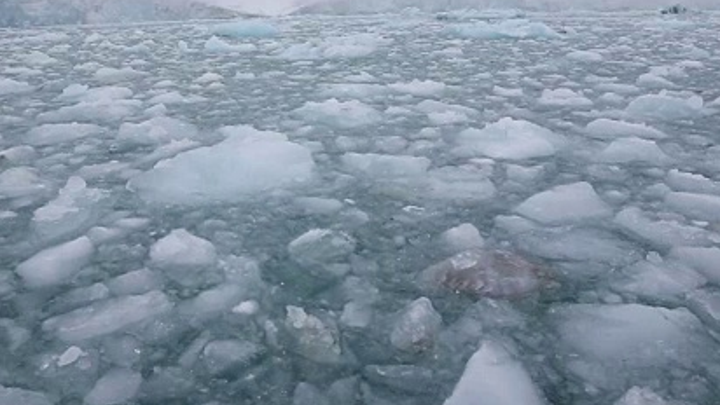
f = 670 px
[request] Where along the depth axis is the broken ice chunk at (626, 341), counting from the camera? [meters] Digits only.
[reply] 3.22
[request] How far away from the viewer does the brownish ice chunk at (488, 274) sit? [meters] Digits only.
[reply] 3.68
